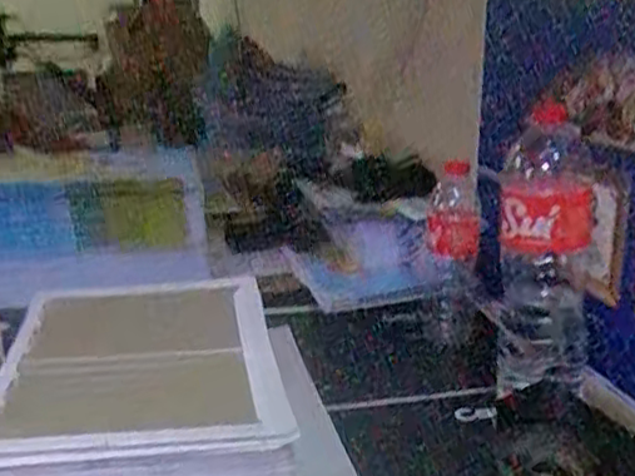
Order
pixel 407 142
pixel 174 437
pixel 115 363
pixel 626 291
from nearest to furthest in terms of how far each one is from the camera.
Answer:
pixel 174 437 < pixel 115 363 < pixel 626 291 < pixel 407 142

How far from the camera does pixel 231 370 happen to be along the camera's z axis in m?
0.68

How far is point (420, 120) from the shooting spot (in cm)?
112.9

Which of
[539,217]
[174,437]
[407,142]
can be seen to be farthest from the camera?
[407,142]

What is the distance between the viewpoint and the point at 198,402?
0.71 metres

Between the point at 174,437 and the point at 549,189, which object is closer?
the point at 174,437

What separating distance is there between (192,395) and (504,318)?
0.32m

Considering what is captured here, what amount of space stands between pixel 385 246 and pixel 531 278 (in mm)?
400

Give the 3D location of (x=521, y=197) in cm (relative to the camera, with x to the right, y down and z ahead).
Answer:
(19.3, -3.9, 76.7)

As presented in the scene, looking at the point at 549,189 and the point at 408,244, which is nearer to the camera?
the point at 549,189

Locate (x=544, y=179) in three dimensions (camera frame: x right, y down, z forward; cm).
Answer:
(21.1, -5.4, 75.5)

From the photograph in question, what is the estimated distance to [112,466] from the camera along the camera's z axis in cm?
51.4

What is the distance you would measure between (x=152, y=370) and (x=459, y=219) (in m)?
0.46

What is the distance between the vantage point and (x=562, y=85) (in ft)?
2.67

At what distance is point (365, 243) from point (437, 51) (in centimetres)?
31.8

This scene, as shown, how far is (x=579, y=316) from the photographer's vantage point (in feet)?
2.70

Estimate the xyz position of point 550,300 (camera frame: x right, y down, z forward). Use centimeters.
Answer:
(23.1, 6.2, 80.5)

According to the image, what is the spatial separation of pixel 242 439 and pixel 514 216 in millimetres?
376

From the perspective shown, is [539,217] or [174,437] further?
[539,217]

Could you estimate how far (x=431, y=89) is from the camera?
3.570 ft

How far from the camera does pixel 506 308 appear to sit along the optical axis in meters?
0.80

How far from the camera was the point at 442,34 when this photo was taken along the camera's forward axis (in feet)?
3.15

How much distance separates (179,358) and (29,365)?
4.73 inches
